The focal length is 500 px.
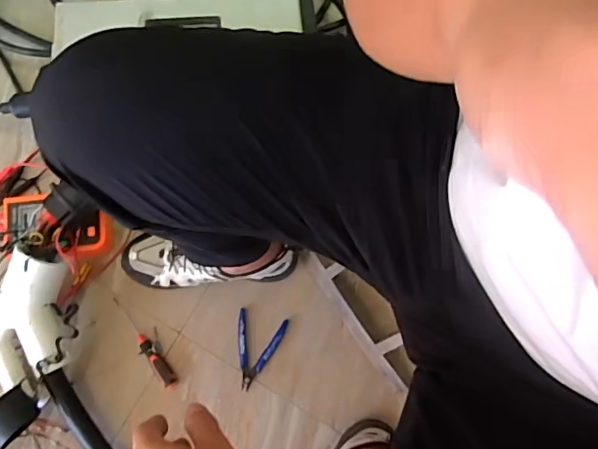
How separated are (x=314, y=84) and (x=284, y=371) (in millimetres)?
533

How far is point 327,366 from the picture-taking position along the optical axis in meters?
0.832

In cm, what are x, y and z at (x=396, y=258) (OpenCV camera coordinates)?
(7.8, 2.7, 42.4)

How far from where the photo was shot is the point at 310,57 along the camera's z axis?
1.376 feet

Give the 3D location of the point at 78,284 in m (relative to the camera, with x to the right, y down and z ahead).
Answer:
(-0.362, 0.099, 0.793)

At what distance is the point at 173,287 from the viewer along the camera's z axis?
79.3 cm

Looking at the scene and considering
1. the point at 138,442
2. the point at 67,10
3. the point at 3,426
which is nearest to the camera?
the point at 138,442

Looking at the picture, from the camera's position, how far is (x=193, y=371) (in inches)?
31.02

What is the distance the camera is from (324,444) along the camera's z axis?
79.6 centimetres

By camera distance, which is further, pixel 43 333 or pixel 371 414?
pixel 371 414

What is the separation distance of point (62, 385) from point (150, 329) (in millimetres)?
155

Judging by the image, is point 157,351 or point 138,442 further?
point 157,351

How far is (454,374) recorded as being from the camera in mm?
421

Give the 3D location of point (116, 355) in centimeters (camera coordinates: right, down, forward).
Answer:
(-29.5, 21.1, 78.9)

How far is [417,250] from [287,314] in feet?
1.443

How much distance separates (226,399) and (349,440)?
7.50 inches

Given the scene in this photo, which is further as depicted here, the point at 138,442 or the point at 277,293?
the point at 277,293

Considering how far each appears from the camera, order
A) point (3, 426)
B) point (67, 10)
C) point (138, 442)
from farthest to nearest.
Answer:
point (67, 10) > point (3, 426) > point (138, 442)

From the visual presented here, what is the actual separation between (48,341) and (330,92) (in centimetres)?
54.3

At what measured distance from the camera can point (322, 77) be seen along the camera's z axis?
418 millimetres

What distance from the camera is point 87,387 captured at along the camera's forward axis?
769 millimetres

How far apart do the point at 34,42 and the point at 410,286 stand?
34.11 inches

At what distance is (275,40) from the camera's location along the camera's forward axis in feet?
1.380
